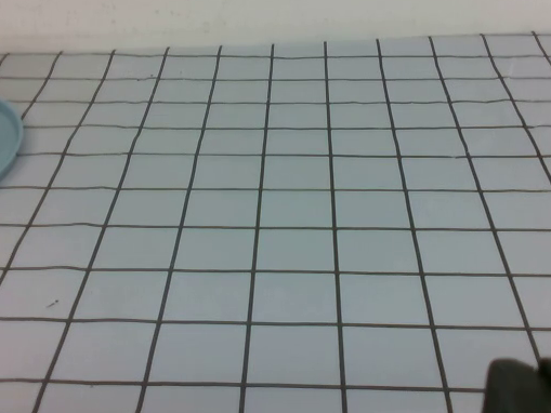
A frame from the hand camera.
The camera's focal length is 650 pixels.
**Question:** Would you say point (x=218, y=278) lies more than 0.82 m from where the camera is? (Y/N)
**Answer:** N

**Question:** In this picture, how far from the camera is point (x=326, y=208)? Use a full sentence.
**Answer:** Point (x=326, y=208) has a depth from the camera of 39.4 cm.

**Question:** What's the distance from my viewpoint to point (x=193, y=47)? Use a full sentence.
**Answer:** Point (x=193, y=47) sits 55.8 cm from the camera.

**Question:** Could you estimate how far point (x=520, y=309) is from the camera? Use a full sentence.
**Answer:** The camera is separated from point (x=520, y=309) by 33.3 cm.

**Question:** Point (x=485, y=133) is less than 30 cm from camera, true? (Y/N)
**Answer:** N

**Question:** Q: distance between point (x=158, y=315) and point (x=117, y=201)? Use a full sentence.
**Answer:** Point (x=117, y=201) lies at a distance from point (x=158, y=315) of about 9.7 cm.

